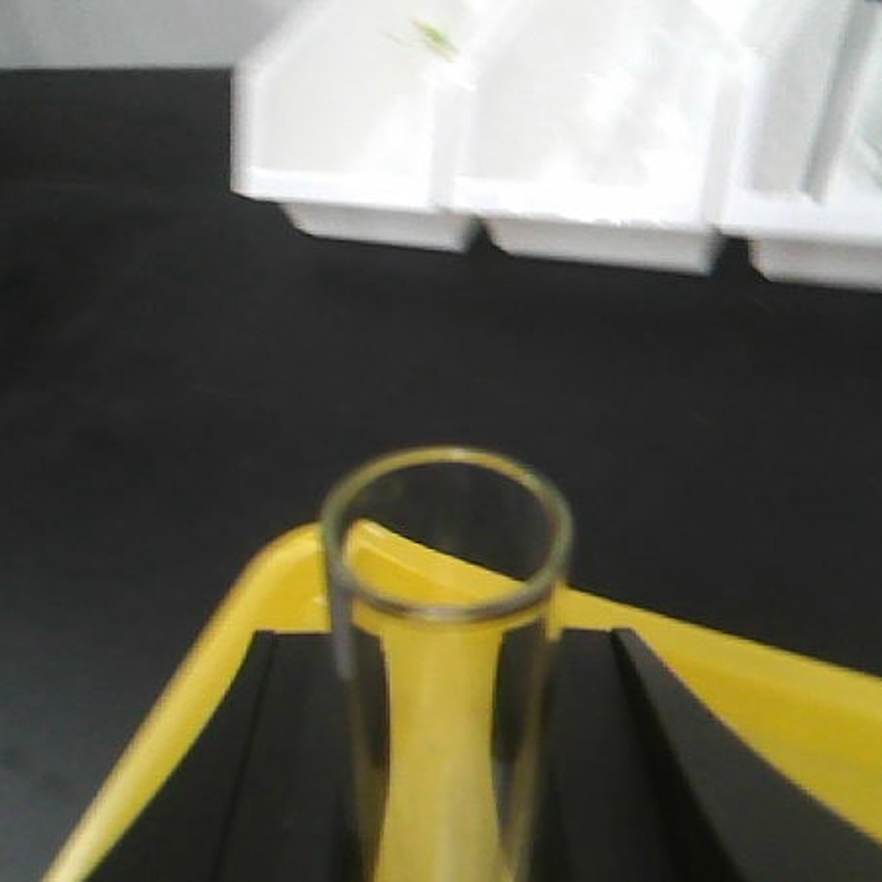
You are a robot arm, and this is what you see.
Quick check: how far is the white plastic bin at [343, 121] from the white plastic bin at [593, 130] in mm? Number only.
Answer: 172
